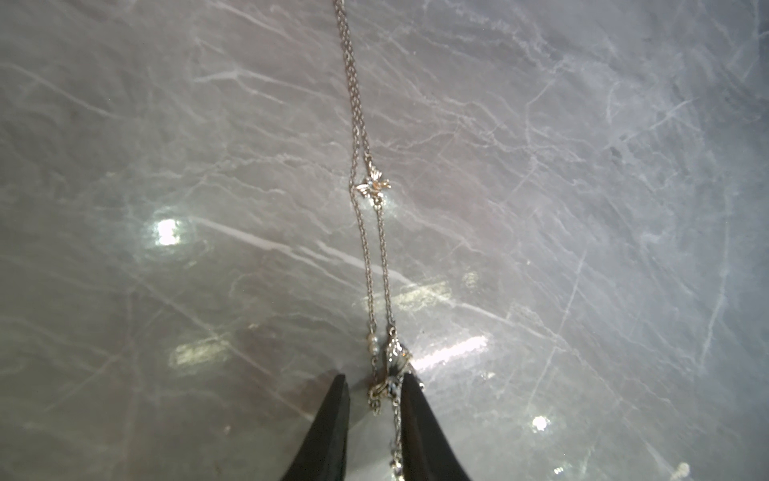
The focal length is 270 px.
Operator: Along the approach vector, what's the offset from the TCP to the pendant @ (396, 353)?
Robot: approx. 9 millimeters
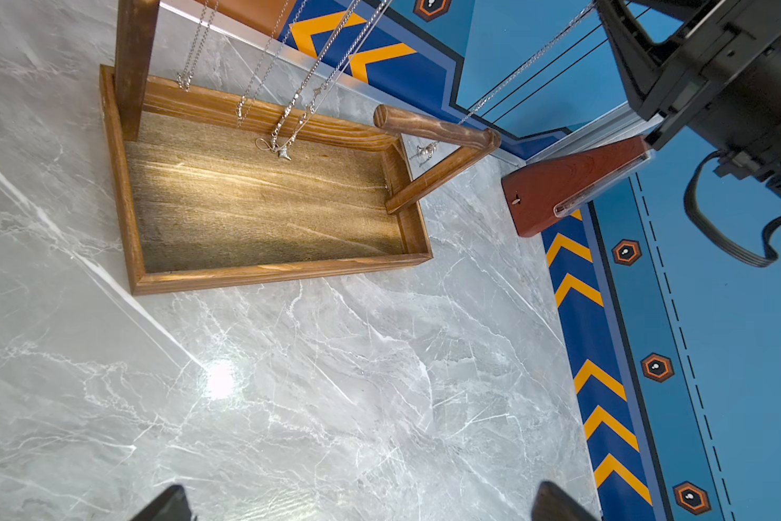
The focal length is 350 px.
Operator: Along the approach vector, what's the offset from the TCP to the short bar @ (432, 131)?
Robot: approx. 243 millimeters
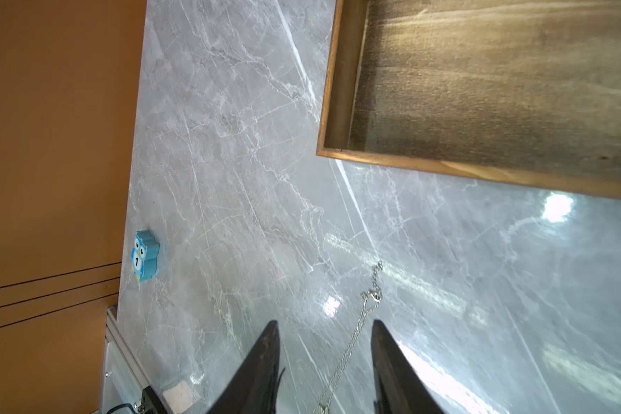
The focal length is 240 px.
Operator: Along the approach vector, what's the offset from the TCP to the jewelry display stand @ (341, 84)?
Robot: approx. 131 millimeters
